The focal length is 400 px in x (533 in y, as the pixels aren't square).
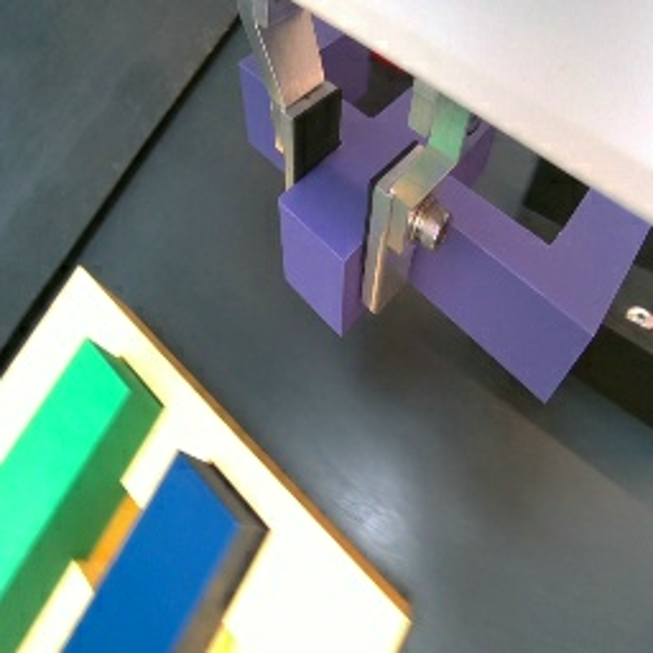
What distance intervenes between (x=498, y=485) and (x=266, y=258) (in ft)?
0.58

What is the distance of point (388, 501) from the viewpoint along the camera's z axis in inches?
8.44

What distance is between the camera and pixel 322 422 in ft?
0.77

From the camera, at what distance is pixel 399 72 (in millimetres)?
301

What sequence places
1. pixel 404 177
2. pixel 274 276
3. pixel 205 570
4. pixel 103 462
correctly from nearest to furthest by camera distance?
pixel 404 177
pixel 205 570
pixel 103 462
pixel 274 276

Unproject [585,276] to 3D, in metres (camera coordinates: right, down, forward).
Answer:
(0.086, -0.013, 0.128)

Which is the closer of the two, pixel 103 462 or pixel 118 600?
pixel 118 600

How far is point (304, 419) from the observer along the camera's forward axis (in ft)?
0.78

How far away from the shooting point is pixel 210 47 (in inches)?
13.54

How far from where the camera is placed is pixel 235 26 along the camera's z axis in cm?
35.9

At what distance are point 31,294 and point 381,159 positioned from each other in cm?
28.6

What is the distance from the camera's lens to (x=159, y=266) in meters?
0.30

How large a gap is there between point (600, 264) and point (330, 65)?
141 mm

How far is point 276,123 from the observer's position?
150mm

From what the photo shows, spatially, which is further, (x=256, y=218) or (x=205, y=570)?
(x=256, y=218)

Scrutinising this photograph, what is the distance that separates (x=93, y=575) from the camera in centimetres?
18.8

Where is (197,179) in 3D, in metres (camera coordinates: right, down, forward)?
(-0.096, -0.089, 0.315)

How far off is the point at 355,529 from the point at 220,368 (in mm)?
114

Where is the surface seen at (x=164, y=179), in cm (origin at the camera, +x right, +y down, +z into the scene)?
(-12.5, -9.1, 32.4)

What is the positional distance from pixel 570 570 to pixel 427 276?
0.13 meters

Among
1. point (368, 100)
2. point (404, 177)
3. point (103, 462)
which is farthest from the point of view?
point (368, 100)

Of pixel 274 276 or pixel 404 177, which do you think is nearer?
pixel 404 177

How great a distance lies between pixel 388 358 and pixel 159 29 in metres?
0.28
